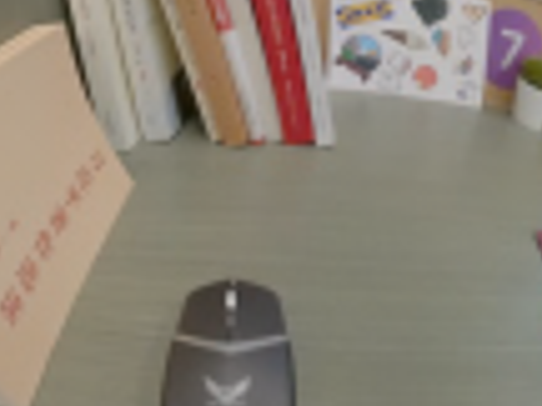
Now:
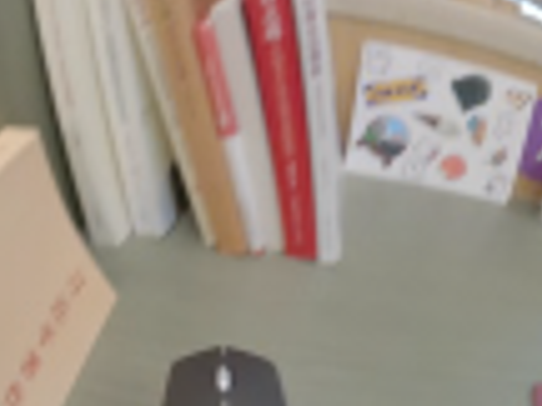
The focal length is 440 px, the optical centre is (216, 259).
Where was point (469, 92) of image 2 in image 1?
[429, 9]
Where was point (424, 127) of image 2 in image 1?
[394, 42]
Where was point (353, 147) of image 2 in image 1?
[333, 65]
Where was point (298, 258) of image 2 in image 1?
[296, 144]
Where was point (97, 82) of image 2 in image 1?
out of view
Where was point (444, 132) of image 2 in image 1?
[412, 46]
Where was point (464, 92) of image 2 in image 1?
[424, 9]
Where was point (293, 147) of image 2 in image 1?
[281, 36]
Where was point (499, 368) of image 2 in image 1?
[498, 217]
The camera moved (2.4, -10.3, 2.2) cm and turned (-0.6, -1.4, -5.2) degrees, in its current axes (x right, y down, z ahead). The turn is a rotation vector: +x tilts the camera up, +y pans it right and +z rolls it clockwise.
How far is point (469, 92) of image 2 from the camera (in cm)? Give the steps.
Match in image 1: (429, 9)
Lens distortion: too large to triangulate
Depth by eye ≈ 39.2 cm
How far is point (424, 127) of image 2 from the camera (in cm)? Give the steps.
Match in image 1: (394, 42)
Lens distortion: too large to triangulate
Depth by eye ≈ 42.7 cm
